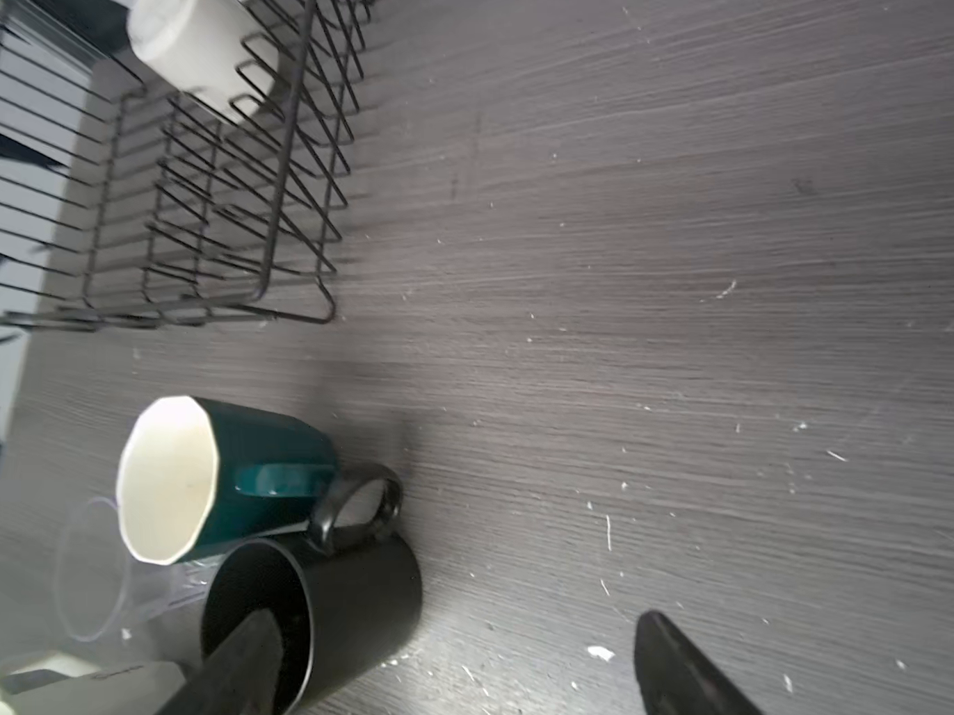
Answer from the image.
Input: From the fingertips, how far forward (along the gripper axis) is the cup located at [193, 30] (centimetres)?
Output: 34.0
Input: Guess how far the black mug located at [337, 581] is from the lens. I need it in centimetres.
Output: 23.5
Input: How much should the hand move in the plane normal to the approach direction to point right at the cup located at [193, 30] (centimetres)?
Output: 19.9 to the left and 14.0 up
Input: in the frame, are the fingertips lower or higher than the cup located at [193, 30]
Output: lower
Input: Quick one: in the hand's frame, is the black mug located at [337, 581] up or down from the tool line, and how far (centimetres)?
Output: 10.7 down
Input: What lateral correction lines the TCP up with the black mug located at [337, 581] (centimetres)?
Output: 6.5 to the left
